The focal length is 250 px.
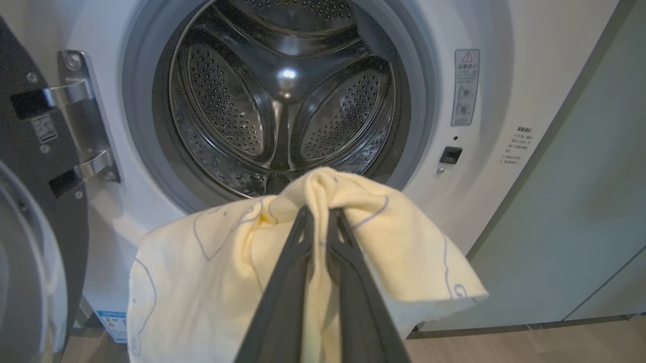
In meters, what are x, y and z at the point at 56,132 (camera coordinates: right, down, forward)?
(-0.237, -0.039, 0.207)

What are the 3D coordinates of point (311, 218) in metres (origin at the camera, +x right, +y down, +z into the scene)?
(-0.004, 0.016, 0.090)

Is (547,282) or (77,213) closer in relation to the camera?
(77,213)

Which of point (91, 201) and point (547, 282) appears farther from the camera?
point (547, 282)

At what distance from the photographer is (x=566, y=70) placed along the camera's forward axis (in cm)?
24.1

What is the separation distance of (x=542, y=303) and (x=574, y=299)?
0.330ft

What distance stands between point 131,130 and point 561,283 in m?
0.788

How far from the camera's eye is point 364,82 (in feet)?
1.844

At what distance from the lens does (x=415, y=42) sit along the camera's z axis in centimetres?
23.3

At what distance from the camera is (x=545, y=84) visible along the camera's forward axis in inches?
9.73

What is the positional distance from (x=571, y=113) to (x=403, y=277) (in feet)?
1.079

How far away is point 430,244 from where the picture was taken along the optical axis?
109 millimetres

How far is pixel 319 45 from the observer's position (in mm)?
512

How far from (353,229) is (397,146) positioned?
0.813 ft

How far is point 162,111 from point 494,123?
1.258 ft

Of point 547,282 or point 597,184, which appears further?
point 547,282

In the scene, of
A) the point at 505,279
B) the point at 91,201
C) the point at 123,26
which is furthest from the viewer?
the point at 505,279

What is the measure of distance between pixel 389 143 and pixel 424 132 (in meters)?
0.072

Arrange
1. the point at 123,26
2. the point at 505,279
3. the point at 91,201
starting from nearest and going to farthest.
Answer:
the point at 123,26 < the point at 91,201 < the point at 505,279

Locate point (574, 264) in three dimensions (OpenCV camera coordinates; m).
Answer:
(0.489, 0.174, 0.453)

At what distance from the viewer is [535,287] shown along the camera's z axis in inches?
18.88

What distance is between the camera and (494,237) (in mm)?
374

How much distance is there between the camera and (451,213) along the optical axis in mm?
336
